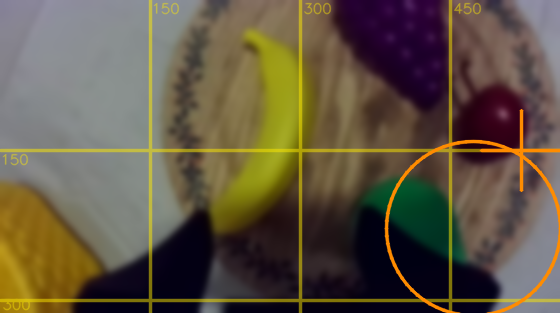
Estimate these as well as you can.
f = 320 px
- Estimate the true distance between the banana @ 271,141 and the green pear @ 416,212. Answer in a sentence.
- The vector from the banana @ 271,141 to the green pear @ 416,212 has a length of 4.1 inches.
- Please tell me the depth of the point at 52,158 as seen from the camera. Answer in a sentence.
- The point at 52,158 lies at roughly 12.4 inches from the camera.
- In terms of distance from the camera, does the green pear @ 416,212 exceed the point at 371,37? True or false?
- False
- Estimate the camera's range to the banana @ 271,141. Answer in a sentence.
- Seen from the camera, the banana @ 271,141 lies at a depth of 8.4 inches.
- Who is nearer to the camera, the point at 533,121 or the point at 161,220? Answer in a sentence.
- From the camera's viewpoint, the closer of the point at 533,121 and the point at 161,220 is the point at 533,121.
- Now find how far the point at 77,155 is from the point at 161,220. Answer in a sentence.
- The real-world distance between the point at 161,220 and the point at 77,155 is approximately 5.3 inches.
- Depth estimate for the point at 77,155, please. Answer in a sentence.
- The point at 77,155 lies at roughly 11.9 inches from the camera.
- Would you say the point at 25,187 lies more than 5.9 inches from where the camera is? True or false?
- True
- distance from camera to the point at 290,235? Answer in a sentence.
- The point at 290,235 lies at roughly 9.4 inches from the camera.
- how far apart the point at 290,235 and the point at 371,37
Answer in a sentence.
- The Euclidean distance from the point at 290,235 to the point at 371,37 measures 6.1 inches.
